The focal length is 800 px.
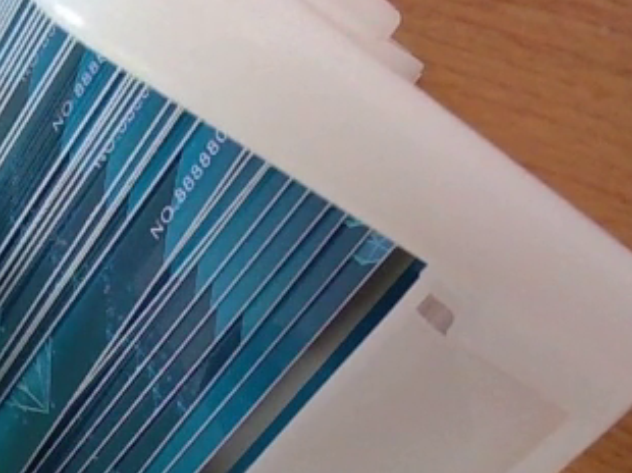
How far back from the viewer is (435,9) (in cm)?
11.9

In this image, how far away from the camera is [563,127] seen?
0.361 ft

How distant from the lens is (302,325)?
10.8cm

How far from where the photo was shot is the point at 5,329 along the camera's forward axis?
13.6 cm

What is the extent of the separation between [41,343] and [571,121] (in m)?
0.090

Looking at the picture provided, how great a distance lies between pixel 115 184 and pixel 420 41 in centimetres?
5.1

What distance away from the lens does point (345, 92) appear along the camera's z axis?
2.99 inches

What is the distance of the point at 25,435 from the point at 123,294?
0.034m

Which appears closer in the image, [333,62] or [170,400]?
[333,62]

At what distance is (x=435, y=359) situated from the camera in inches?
3.22

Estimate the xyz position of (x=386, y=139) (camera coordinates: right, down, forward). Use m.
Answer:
(0.007, -0.009, 0.076)

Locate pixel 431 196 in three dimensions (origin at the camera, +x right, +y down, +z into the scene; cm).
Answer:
(1.1, -0.4, 7.7)

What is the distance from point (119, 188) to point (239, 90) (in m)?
0.053

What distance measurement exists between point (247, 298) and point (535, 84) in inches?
1.94

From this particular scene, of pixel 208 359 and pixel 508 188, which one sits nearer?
pixel 508 188

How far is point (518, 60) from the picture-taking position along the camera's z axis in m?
0.113

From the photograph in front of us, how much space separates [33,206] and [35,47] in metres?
0.026

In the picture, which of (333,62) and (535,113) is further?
(535,113)

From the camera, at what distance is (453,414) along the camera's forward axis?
83mm

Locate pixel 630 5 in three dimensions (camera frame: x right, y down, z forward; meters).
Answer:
(0.041, -0.030, 0.107)

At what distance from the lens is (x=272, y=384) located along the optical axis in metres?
0.110
